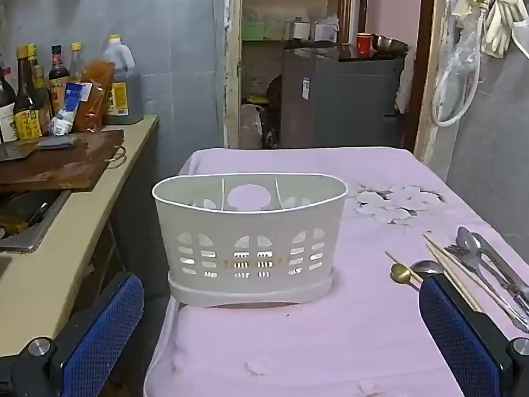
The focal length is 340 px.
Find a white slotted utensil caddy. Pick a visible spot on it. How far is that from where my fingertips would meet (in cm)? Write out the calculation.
Where the fingertips would meet: at (281, 268), depth ≈ 13.1 cm
White slotted utensil caddy: at (240, 237), depth ≈ 29.6 cm
Forward = object depth − fingertip depth = 29.6 − 13.1 = 16.5 cm
Right of the fingertips ≈ -3.7 cm
Down from the fingertips ≈ 1.6 cm
Total distance = √(forward² + right² + down²) = √(16.5² + (-3.7)² + 1.6²) = 17.0 cm
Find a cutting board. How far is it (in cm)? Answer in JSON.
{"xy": [77, 168], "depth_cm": 53.6}
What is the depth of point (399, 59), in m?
1.406
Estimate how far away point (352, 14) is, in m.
1.996
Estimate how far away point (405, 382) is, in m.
0.253
